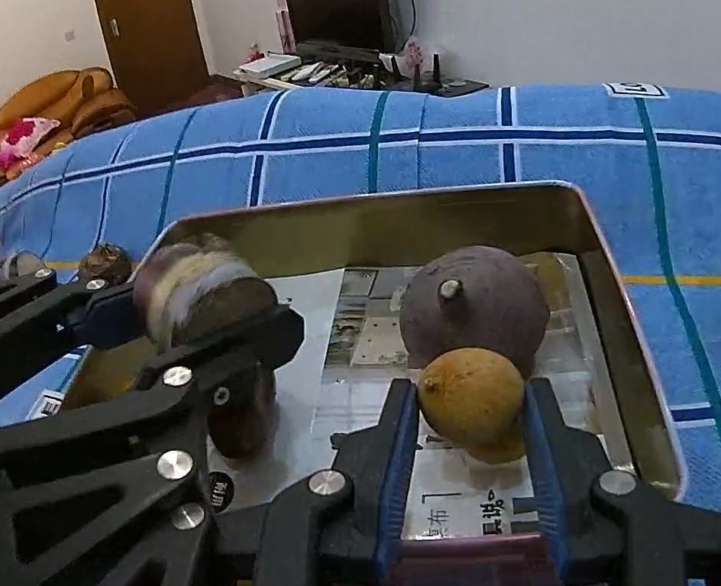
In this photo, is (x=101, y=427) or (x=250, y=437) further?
(x=250, y=437)

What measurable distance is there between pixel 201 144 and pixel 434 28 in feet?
4.875

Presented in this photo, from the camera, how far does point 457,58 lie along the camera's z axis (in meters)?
1.470

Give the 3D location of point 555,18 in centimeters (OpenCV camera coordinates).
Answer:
(50.4, -76.6, 105.4)

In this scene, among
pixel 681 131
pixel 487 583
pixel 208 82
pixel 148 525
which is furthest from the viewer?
pixel 208 82

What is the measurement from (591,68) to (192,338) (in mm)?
1294

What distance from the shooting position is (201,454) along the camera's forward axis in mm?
93

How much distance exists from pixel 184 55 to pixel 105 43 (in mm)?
828

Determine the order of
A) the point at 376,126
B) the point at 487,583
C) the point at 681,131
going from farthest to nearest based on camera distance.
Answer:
the point at 376,126 → the point at 681,131 → the point at 487,583

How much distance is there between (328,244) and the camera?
0.230 metres

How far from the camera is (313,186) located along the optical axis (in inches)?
10.64

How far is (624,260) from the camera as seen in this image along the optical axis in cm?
20.2

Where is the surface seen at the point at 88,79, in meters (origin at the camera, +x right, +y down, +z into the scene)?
(-2.346, -1.653, 3.094)

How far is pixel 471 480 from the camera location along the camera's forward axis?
0.470ft

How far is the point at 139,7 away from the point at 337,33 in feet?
9.948

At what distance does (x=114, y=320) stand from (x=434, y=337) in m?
0.105

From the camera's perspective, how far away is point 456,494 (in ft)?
0.461

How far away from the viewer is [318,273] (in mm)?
243

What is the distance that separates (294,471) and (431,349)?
2.69 inches

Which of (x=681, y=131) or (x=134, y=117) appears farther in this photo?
(x=134, y=117)

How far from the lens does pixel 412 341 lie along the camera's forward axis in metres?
0.162

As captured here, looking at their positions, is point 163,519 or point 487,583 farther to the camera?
point 487,583

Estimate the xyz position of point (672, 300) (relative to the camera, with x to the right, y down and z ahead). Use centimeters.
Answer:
(14.1, 0.5, 18.0)
